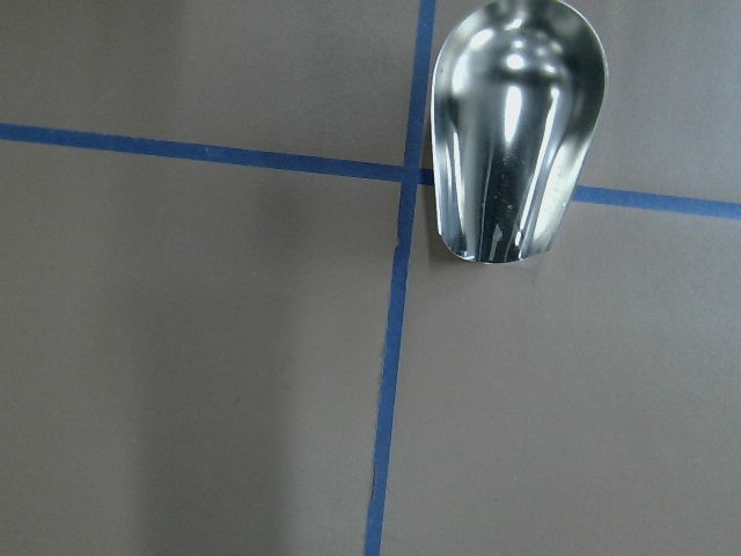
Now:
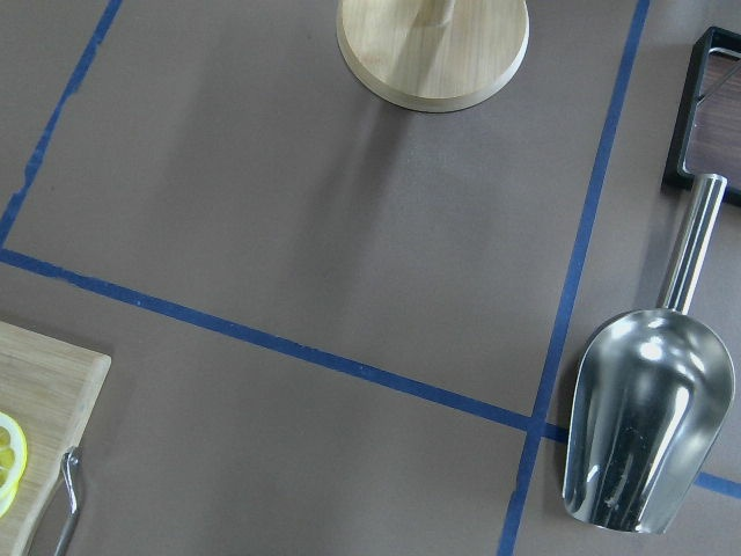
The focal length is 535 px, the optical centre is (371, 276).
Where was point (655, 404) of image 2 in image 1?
[527, 119]
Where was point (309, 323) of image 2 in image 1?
[137, 112]
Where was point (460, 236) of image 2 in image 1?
out of view
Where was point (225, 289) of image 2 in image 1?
[29, 91]
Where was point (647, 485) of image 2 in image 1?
[529, 208]
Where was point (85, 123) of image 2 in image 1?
out of view
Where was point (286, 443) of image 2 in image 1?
[142, 246]
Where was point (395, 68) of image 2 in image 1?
out of view
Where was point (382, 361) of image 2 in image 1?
[229, 139]
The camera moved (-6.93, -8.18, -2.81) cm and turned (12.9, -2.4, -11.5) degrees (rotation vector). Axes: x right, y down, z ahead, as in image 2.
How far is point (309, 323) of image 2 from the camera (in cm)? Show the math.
In image 1: (137, 112)
Lens distortion: small
With the camera's turn undone = (137, 112) rotated by (-12.9, 2.4, 11.5) degrees = (197, 200)
Disparity in y = 200 - 323 = -123 px
Pixels from centre = 200 - 276 = -76 px
Depth = (focal length × move down - pixels from centre × move ahead) / disparity = (535 × (-8.18) - (-76) × (-2.81)) / (-123) = (-4376.3 - 213.56) / (-123) = -4589.86 / (-123) = 37.3 cm
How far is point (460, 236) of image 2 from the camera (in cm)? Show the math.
In image 1: out of view, so can't triangulate
Depth ≈ 38.7 cm
